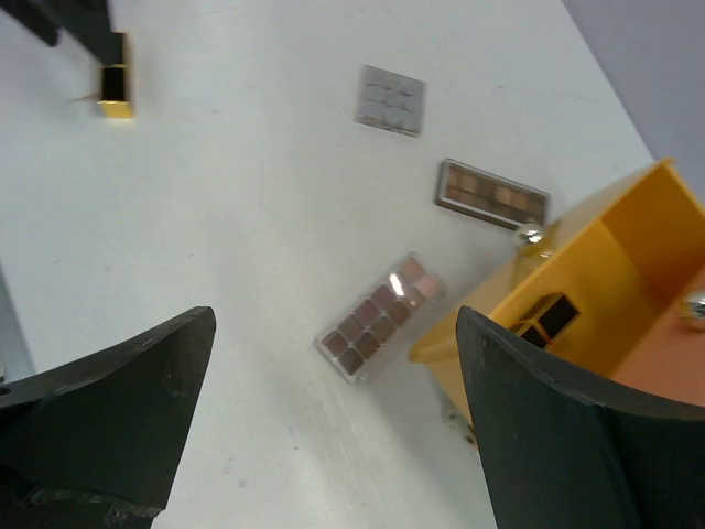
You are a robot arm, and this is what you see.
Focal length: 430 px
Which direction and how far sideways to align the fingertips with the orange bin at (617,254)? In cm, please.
Right 22.7 centimeters
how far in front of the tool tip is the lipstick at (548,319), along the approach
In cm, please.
About 8.4 centimeters
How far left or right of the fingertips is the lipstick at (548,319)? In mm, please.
Right 143 millimeters
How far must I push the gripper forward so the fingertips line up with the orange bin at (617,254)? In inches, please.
About 6.2 inches
